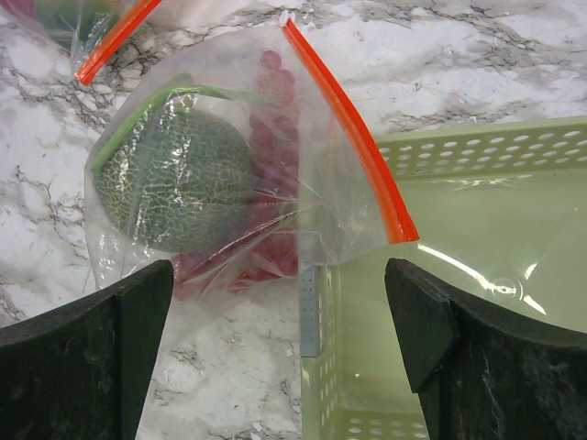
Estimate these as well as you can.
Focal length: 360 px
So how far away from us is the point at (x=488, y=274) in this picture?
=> approximately 11.3 in
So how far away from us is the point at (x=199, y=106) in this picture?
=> approximately 8.4 in
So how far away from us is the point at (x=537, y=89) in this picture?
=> approximately 12.1 in
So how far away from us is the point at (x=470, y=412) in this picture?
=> approximately 3.2 in
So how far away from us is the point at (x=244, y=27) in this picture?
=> approximately 15.0 in
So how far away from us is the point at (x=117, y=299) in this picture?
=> approximately 4.0 in
